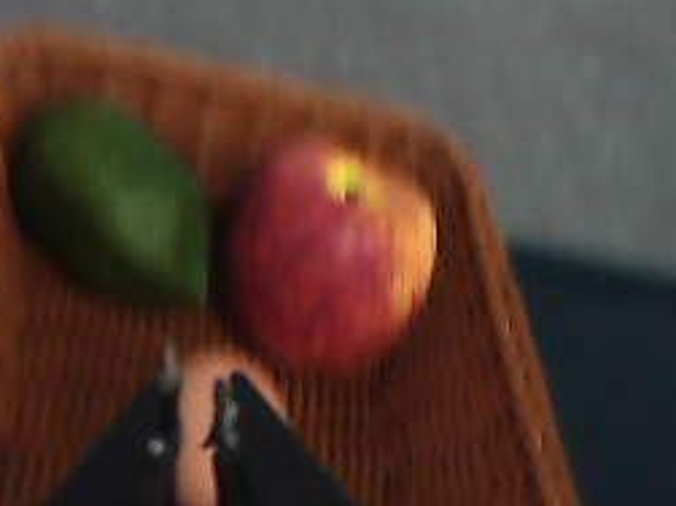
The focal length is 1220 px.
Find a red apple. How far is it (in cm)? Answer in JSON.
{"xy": [335, 251], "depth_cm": 38.8}
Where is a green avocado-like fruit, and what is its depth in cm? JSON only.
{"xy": [114, 197], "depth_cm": 39.9}
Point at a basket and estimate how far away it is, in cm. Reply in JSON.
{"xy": [1, 394], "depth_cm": 37.9}
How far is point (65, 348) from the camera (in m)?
0.41
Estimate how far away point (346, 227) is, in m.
0.39
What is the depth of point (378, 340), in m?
0.40
